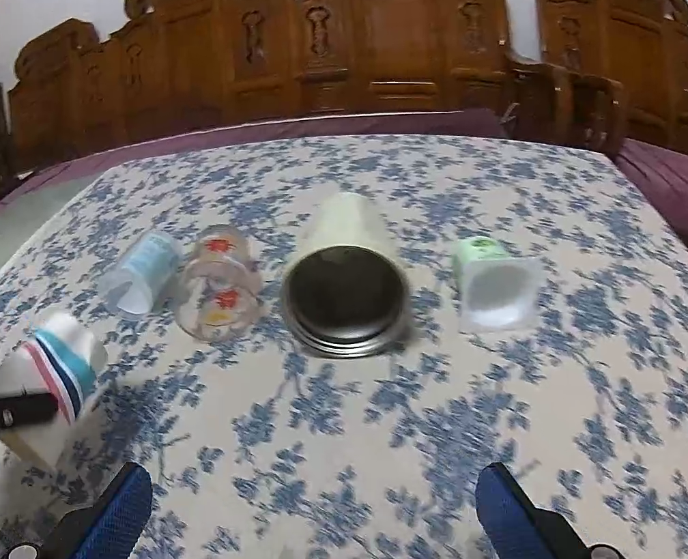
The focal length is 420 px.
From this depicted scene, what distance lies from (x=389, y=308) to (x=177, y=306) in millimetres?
202

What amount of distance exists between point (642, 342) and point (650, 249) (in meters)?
0.179

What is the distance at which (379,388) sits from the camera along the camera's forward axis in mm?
280

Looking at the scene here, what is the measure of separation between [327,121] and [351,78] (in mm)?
196

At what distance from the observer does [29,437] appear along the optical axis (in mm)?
170

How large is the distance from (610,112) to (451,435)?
31.07 inches

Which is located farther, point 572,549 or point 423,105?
point 423,105

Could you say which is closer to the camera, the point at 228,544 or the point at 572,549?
the point at 572,549

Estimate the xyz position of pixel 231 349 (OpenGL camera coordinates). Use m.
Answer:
(-0.089, -0.054, -0.322)

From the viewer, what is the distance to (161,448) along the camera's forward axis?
0.249 m

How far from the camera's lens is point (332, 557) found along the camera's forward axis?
7.35 inches

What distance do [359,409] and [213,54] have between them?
142.4 cm

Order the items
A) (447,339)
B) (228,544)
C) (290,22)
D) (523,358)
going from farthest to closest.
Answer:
(290,22), (447,339), (523,358), (228,544)

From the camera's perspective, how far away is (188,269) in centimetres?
31.4

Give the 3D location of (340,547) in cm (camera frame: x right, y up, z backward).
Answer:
(0.0, -14.2, -19.2)

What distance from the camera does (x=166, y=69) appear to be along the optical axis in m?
1.322

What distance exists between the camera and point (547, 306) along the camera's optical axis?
0.333 meters

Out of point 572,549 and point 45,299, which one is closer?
point 572,549

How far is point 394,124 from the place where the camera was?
1.134 metres

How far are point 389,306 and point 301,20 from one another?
1.267 metres

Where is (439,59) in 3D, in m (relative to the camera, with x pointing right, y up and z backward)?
(0.307, 0.705, -1.180)

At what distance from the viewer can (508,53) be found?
1090 millimetres

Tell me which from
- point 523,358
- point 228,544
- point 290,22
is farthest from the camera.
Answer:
point 290,22
